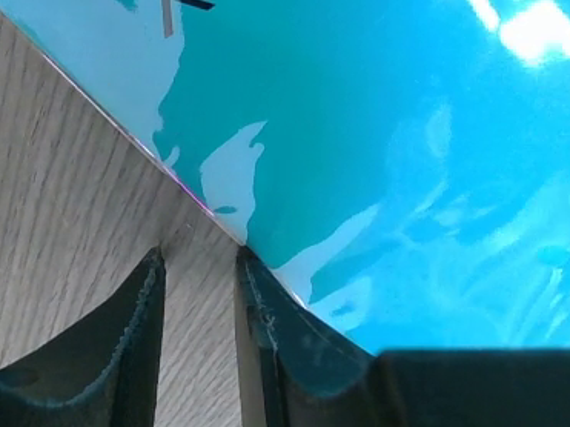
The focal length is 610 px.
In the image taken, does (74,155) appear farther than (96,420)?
Yes

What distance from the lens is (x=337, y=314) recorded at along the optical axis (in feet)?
0.519

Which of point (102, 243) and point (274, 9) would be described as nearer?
point (274, 9)

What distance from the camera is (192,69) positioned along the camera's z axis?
0.110 meters

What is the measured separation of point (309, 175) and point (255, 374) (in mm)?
49

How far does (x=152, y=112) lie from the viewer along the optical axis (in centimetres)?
11.7

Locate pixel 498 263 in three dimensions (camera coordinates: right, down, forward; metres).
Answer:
(0.049, 0.011, 0.146)

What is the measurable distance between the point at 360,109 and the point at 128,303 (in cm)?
5.6

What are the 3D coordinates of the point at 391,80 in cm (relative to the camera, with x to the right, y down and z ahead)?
(1.9, -2.5, 11.3)

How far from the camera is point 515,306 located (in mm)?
157

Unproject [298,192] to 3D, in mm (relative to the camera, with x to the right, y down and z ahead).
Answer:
(3, -5, 131)

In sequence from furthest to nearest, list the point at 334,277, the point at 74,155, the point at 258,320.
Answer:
the point at 334,277, the point at 74,155, the point at 258,320

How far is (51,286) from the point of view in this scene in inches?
6.27

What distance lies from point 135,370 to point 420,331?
10.2cm

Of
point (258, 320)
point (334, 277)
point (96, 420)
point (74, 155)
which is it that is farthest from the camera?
point (334, 277)

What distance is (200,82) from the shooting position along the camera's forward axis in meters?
0.112

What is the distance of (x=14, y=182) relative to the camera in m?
0.133

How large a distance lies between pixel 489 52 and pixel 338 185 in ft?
0.128

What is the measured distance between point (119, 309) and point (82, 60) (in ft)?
0.154

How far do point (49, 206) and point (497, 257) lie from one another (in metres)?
0.105

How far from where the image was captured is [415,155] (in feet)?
0.410

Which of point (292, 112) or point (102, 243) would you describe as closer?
point (292, 112)

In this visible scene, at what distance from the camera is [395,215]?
0.136 metres
